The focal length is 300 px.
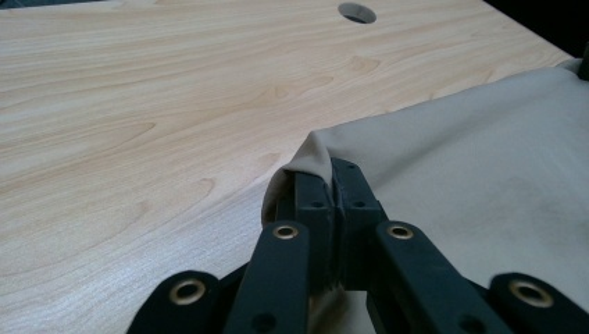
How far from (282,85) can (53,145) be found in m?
0.17

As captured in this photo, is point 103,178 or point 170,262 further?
point 103,178

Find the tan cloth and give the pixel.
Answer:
[474,159]

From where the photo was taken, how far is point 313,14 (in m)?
0.35

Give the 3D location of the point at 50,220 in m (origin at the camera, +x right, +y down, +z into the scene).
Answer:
(-0.136, 0.029, 0.166)

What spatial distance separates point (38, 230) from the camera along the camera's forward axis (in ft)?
0.53

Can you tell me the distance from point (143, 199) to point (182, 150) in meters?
0.04

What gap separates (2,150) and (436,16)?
1.583 ft

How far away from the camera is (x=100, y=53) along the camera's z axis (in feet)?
0.82

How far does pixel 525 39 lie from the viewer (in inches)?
16.48

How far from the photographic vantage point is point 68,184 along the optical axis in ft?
0.59

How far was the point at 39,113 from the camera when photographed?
0.21m

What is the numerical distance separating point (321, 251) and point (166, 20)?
303mm

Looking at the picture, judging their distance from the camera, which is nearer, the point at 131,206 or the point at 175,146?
the point at 131,206

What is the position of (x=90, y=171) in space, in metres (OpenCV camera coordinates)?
(-0.127, 0.003, 0.187)

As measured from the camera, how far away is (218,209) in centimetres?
18.8

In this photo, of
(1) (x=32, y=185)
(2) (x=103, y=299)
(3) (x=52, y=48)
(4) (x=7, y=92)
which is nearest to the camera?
(2) (x=103, y=299)

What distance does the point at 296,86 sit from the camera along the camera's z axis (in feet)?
0.89
